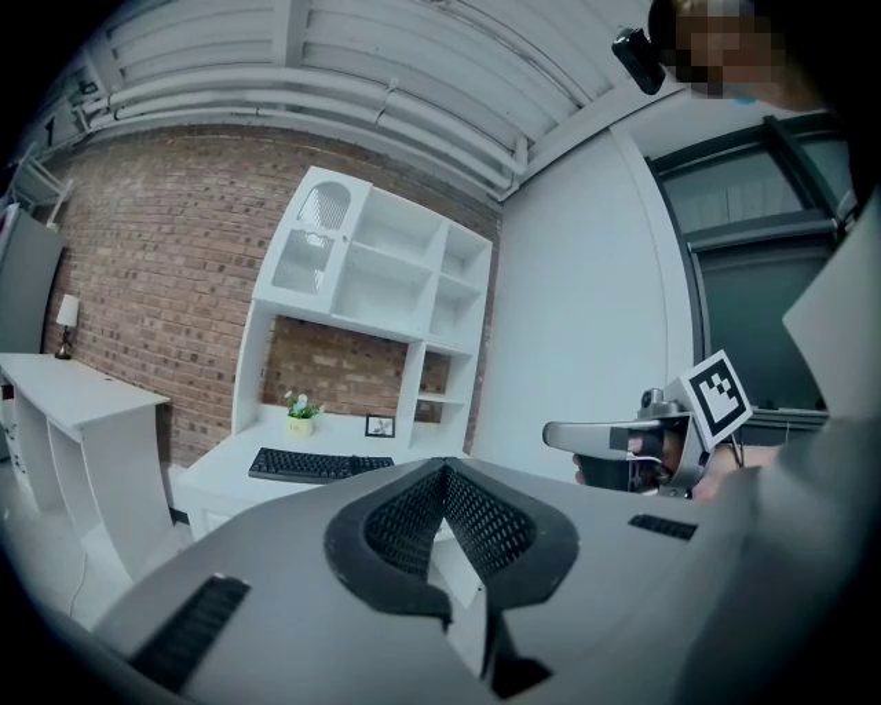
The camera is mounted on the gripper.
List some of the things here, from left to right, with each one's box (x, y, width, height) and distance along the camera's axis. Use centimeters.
1. white desk hutch: [175, 168, 316, 370]; 75.9 cm
2. black keyboard: [248, 448, 147, 37]; 43.8 cm
3. potted plant: [285, 391, 40, 47]; 75.1 cm
4. picture frame: [365, 414, 30, 24]; 99.3 cm

